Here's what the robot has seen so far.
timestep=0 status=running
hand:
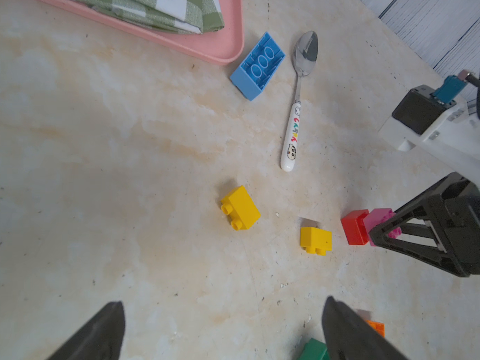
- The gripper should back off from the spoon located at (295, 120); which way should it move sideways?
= left
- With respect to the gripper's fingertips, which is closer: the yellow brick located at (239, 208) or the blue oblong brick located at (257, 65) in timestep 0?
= yellow brick
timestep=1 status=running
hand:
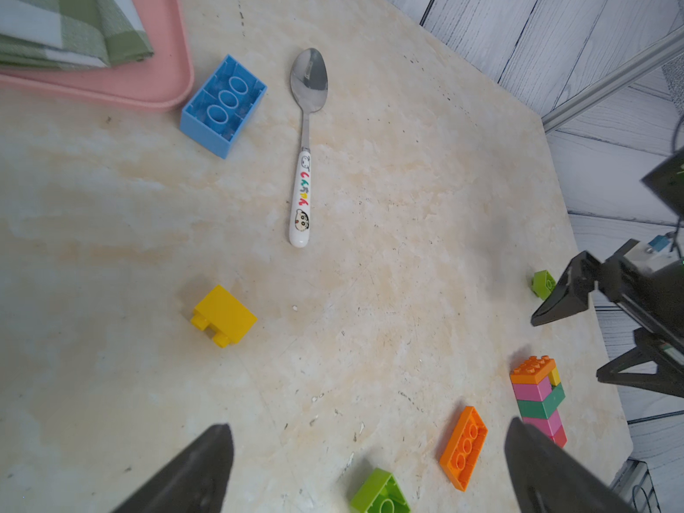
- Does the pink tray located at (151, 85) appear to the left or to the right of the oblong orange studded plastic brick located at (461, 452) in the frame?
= left
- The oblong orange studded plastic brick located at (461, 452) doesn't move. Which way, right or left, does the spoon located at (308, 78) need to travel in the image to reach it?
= right
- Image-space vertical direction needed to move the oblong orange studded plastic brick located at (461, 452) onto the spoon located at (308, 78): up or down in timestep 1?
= up
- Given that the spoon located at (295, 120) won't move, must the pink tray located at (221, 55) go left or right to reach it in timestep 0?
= right
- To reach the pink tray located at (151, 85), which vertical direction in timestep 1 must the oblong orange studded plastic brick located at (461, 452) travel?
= up
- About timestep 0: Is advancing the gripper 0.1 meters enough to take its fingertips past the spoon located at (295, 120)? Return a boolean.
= false
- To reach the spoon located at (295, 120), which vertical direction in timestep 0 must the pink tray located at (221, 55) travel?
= down
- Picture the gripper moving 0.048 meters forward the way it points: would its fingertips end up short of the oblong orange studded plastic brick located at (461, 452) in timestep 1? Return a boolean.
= true
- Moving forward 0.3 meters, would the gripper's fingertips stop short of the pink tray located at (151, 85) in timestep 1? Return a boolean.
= false
